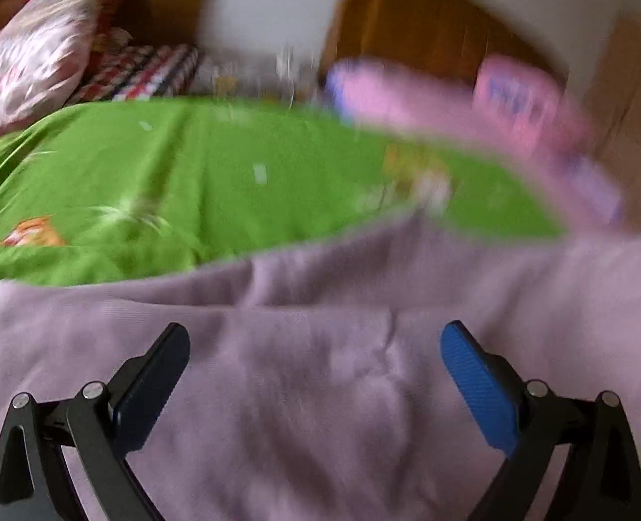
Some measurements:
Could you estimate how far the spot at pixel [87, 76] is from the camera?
About 63 cm
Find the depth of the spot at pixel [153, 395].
About 8 cm
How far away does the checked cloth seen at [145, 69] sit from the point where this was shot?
About 79 cm
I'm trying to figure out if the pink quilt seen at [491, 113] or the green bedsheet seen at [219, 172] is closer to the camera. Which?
The green bedsheet
